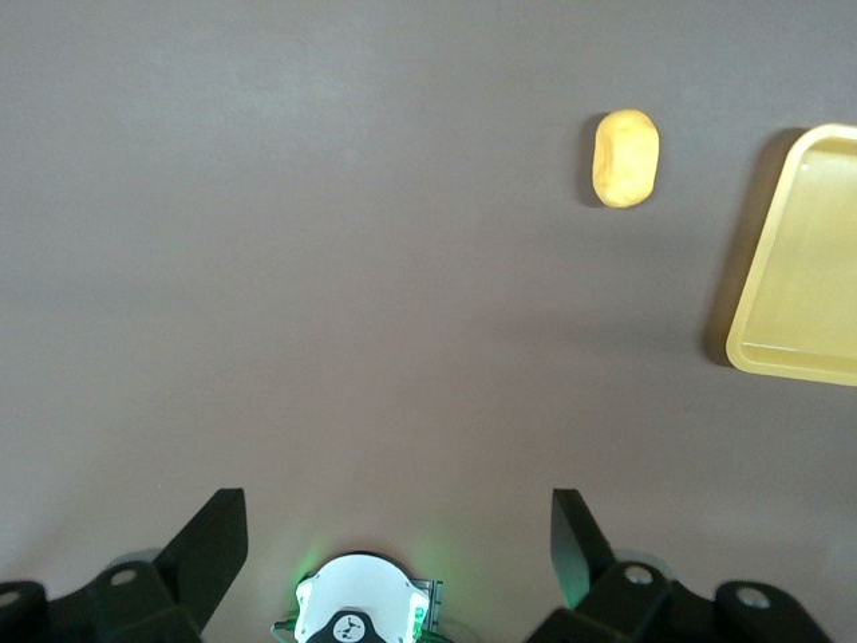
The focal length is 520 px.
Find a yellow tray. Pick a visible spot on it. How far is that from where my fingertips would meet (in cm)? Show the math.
Where the fingertips would meet: at (399, 523), depth ≈ 16.4 cm
Yellow tray: at (796, 315), depth ≈ 57.8 cm
Forward = object depth - fingertip depth = 57.8 - 16.4 = 41.4 cm
Right of the fingertips ≈ 41.9 cm
Down from the fingertips ≈ -7.5 cm
Distance = √(forward² + right² + down²) = √(41.4² + 41.9² + (-7.5)²) = 59.4 cm
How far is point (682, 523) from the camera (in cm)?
67.6
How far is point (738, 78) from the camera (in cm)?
50.7
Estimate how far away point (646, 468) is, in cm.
65.4
